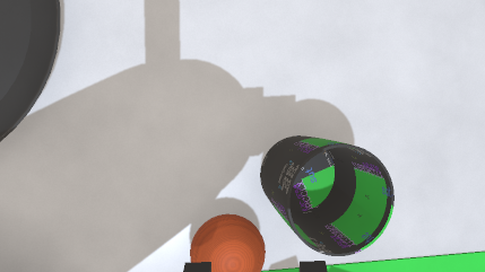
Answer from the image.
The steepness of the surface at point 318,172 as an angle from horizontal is 0 degrees.
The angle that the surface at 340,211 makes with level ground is 88 degrees.
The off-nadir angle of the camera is 11 degrees.
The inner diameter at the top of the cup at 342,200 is 51 mm.
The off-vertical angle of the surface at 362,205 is 2 degrees.
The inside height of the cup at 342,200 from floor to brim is 75 mm.
